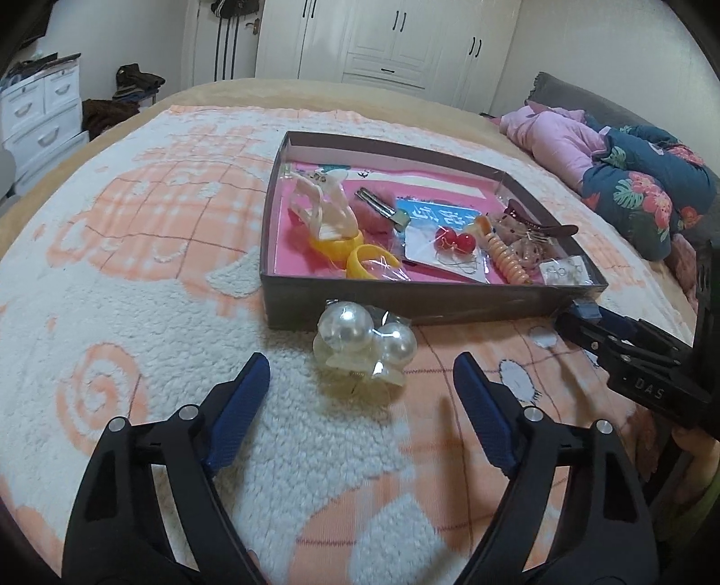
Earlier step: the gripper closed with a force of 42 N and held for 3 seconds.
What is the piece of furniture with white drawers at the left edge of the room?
A white chest of drawers
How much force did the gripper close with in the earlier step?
The gripper closed with a force of 42 N.
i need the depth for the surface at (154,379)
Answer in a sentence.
I'd estimate 3.9 inches.
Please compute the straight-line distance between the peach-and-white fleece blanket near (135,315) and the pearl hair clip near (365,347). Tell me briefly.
About 5.1 inches.
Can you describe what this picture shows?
A gripper with two dark fingers is positioned over a pearl-like hair accessory on a patterned blanket on a bed, beside a shallow box of hair accessories, with a second gripper at the right and white cabinets in the background.
